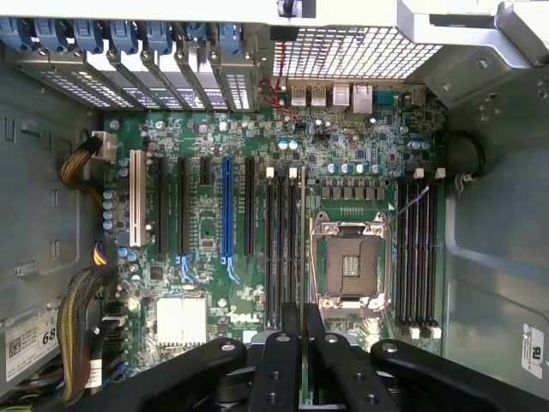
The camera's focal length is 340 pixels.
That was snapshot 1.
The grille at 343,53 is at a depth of 23 cm.
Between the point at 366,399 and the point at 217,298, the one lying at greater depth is the point at 217,298.
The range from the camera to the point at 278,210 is 31 cm.
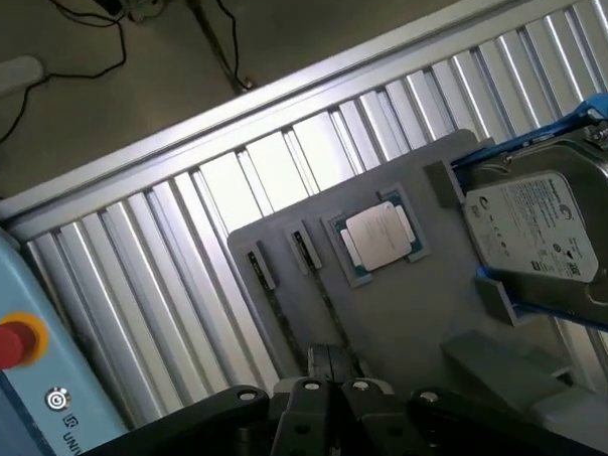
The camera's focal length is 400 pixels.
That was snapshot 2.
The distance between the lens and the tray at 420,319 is 30 cm.
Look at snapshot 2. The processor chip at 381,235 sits 29 cm from the camera.
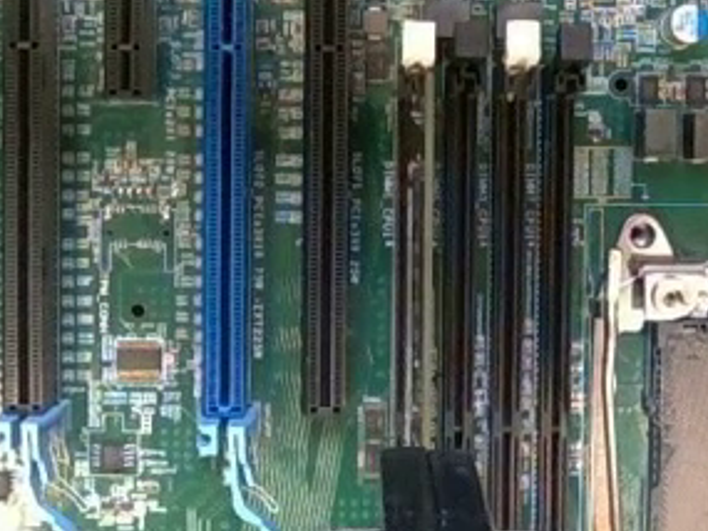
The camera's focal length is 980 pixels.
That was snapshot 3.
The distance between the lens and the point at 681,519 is 21 cm.
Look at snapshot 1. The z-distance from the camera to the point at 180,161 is 30 cm.
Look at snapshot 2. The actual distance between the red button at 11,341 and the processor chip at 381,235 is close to 26 cm.
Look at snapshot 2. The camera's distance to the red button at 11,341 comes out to 24 cm.
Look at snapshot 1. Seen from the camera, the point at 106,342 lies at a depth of 30 cm.
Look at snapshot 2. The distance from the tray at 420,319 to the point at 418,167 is 12 cm.
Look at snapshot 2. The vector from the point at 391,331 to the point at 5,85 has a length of 139 cm.
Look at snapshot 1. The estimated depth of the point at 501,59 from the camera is 19 cm.
